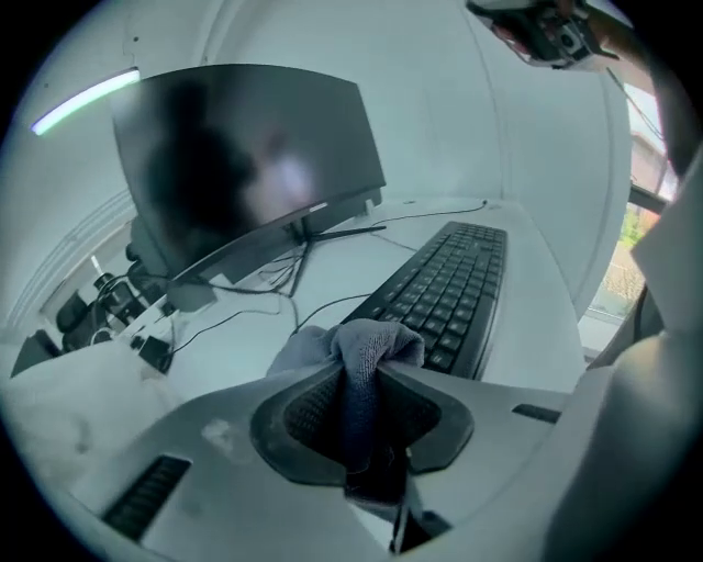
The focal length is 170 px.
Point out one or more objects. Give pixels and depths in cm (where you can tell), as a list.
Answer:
- dark monitor (241, 166): 21.4 cm
- white desk (537, 295)
- bunched grey cloth (371, 343): 9.9 cm
- black keyboard (447, 287): 18.2 cm

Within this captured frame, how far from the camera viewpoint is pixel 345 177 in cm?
39.0

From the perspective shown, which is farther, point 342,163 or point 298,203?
point 342,163

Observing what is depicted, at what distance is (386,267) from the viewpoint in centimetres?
29.3

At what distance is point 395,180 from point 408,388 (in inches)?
38.59

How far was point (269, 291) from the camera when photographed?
1.018 ft

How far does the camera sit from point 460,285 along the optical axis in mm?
179

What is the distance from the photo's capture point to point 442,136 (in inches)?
22.22

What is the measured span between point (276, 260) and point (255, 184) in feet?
0.705

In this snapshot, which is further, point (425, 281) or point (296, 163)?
point (296, 163)

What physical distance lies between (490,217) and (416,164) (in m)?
0.510

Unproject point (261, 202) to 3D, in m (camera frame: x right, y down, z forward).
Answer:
(-0.163, -0.136, 0.257)

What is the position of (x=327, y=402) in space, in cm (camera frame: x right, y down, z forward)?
(-1.5, 7.0, 8.1)

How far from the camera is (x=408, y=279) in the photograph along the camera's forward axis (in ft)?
0.681

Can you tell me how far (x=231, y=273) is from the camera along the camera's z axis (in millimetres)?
341

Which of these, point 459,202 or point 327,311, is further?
point 459,202

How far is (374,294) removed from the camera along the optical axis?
199 mm

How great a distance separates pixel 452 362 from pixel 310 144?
1.446 ft
